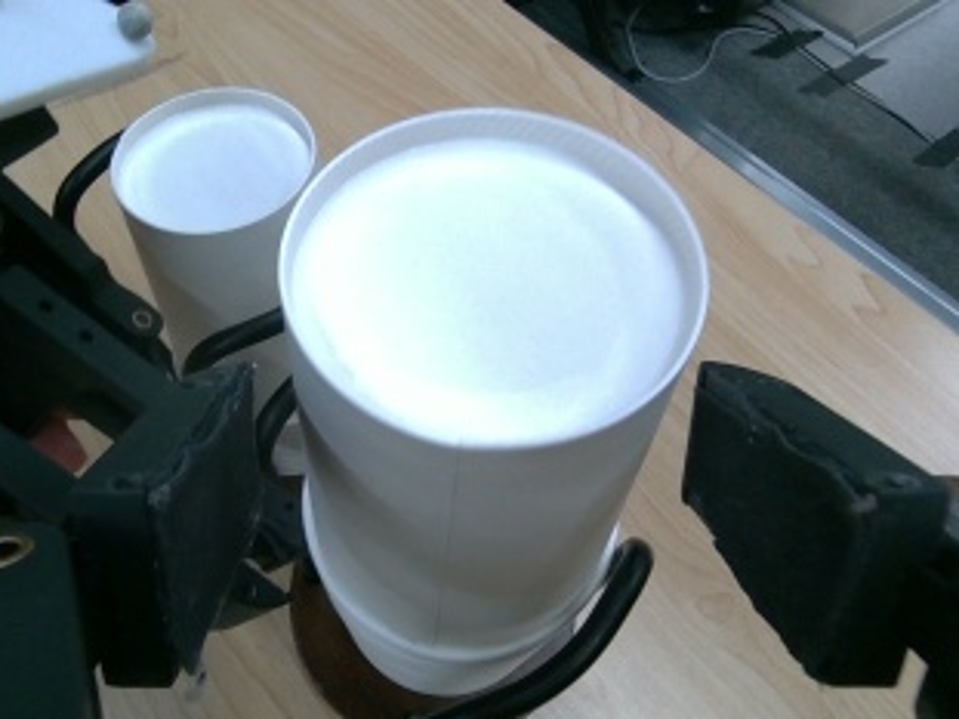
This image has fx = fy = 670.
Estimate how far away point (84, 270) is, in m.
0.157
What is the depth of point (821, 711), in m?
0.242
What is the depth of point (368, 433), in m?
0.094
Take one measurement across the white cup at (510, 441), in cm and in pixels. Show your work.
Actual size ~ 11.2 cm
Edge pixels: (476, 109), (532, 652)
Size in the image = sqrt((532 - 476)**2 + (652 - 109)**2) = 546 px
